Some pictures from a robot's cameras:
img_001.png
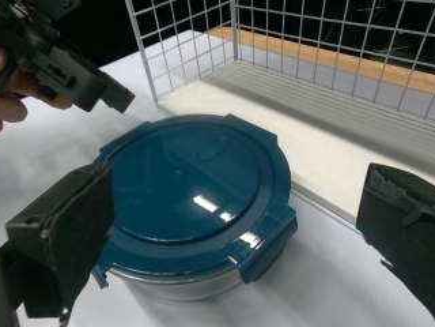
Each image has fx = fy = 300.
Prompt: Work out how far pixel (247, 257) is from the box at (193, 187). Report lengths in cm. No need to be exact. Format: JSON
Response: {"value_cm": 6}

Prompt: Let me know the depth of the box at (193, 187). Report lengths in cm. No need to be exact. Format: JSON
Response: {"value_cm": 19}

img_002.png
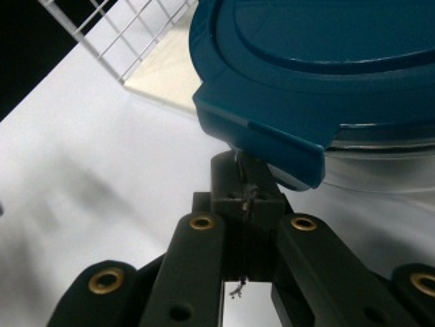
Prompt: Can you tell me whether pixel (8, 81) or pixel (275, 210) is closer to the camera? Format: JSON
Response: {"value": "pixel (275, 210)"}

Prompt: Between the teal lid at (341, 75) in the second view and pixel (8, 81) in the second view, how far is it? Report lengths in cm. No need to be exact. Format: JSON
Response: {"value_cm": 51}

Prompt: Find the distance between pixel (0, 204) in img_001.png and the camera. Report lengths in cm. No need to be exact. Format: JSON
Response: {"value_cm": 29}

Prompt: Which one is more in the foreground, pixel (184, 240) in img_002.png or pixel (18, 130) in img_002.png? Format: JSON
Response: {"value": "pixel (184, 240) in img_002.png"}

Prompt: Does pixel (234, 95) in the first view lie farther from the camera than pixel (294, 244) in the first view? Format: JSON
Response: {"value": true}

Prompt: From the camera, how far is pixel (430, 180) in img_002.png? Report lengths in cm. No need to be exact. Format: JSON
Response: {"value_cm": 12}

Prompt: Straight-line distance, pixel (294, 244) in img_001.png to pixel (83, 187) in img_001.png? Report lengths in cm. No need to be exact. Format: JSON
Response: {"value_cm": 19}

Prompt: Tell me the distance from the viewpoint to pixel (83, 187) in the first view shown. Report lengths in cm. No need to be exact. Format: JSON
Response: {"value_cm": 8}

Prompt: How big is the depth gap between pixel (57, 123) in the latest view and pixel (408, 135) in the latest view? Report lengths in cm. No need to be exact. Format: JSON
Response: {"value_cm": 23}

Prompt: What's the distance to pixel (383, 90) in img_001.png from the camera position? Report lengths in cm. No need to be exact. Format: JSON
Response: {"value_cm": 36}

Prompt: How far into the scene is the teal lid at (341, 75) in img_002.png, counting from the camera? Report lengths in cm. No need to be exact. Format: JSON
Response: {"value_cm": 8}

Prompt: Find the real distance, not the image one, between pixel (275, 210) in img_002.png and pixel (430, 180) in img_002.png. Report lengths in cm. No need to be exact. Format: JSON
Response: {"value_cm": 9}

